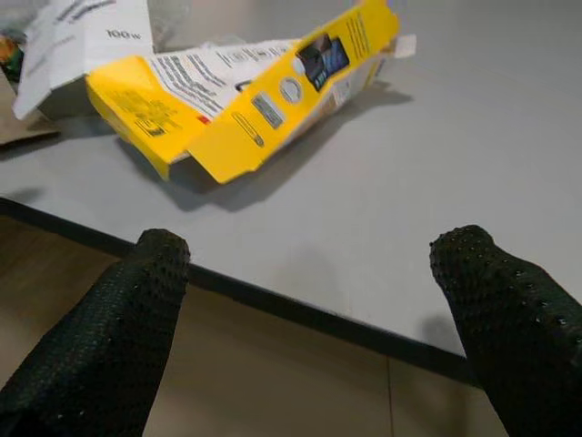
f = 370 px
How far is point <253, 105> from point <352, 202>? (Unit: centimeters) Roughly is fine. 7 centimeters
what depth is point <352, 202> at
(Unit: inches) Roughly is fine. 8 inches
